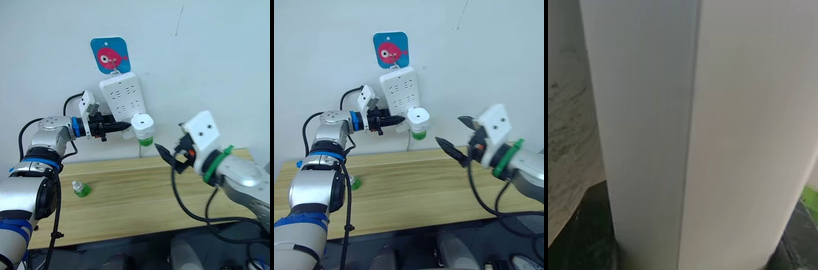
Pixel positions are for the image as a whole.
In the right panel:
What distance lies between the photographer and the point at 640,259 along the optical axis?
6.5 cm

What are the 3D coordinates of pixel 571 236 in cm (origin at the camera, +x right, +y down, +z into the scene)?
(-2.0, 1.8, 6.7)

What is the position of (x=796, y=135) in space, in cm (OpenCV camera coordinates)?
(1.5, 0.0, 5.3)

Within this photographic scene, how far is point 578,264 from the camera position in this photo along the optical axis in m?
0.061

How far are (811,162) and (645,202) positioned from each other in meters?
0.025

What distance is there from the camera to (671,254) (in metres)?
0.062

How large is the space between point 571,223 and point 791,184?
0.131ft

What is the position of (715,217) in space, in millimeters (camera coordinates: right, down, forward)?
(5, 12, 57)

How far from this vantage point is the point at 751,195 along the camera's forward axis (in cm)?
5.6

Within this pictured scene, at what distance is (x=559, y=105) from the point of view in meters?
0.079

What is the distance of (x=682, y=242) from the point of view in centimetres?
6.0

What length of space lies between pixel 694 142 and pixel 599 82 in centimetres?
1.5

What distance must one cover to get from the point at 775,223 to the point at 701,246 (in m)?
0.012

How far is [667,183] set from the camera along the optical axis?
0.179 feet

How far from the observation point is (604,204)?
0.244ft

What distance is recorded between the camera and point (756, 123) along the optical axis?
5.1 cm
